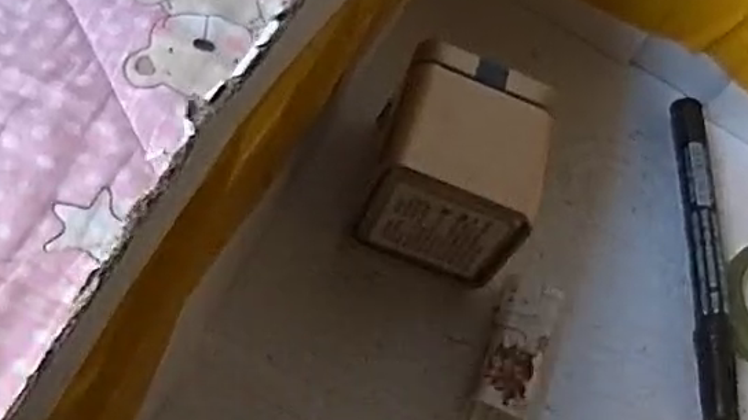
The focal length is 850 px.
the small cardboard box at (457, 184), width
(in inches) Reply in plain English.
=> Something like 1.8 in.
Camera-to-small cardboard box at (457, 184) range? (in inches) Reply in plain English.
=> About 8.9 in from the camera.
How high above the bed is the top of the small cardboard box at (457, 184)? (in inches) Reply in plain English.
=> It reaches 1.8 in.
